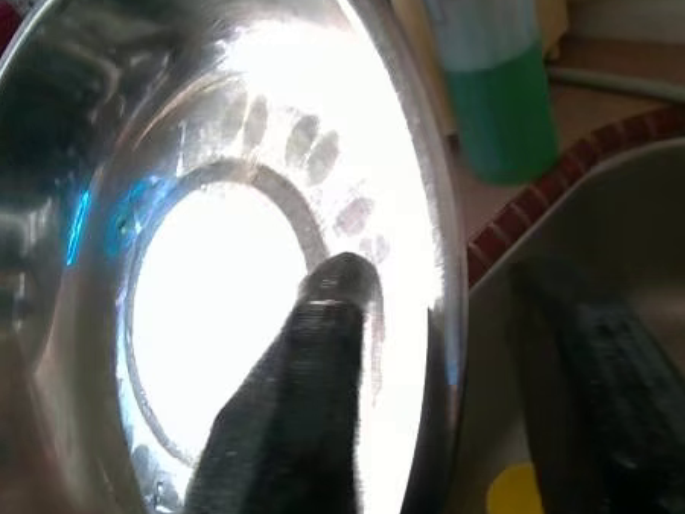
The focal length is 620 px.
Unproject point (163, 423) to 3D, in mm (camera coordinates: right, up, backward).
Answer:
(-51, -48, -183)

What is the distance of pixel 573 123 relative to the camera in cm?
39.7

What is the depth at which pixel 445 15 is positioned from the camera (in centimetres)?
31.6

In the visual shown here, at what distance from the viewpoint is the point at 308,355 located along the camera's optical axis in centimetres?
7.4

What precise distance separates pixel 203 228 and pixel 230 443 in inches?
4.74

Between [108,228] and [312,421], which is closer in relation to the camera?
[312,421]

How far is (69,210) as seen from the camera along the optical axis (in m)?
0.202

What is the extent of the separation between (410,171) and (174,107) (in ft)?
0.386

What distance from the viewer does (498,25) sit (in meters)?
0.311

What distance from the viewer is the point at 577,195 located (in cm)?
37.1

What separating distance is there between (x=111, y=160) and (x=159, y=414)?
0.259 ft

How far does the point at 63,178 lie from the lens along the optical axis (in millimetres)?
199

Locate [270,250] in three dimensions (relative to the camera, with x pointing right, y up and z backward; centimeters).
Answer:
(-1.8, 0.2, -16.1)

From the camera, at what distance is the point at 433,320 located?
0.282ft

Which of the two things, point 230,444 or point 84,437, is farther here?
point 84,437

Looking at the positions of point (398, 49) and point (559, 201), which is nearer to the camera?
point (398, 49)

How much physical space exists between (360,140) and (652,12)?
386 millimetres
